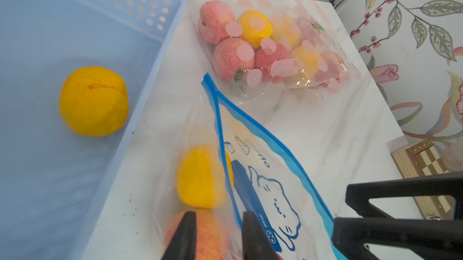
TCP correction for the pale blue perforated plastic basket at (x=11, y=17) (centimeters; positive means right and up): (-23.9, 5.1)
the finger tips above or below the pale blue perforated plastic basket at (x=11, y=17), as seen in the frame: below
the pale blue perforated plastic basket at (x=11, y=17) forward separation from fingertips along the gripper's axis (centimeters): 20.5
